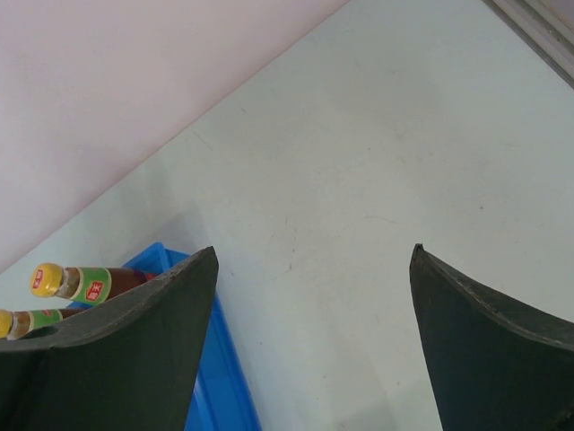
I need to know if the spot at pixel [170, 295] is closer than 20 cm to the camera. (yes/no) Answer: Yes.
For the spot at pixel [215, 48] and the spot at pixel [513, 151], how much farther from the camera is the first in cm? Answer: 16.6 cm.
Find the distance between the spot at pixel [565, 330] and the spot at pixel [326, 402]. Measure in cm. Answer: 38.8 cm.
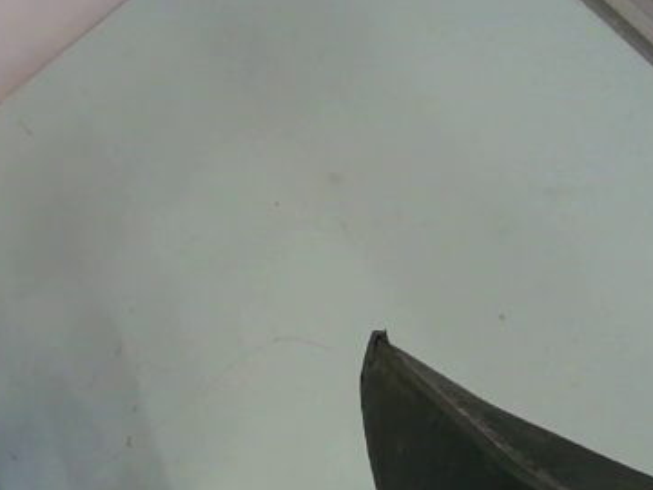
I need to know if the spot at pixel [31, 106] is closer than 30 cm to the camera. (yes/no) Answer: No.
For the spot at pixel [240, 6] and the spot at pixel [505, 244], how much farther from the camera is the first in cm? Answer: 10.9 cm.
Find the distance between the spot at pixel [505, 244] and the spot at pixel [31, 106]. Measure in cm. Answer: 36.9 cm.
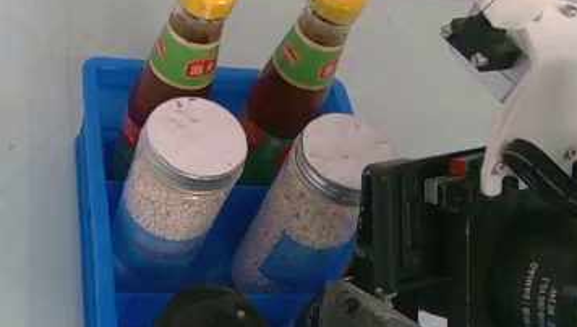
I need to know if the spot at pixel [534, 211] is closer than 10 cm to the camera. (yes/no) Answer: No.
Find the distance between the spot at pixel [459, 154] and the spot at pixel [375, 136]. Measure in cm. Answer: 13.0 cm.
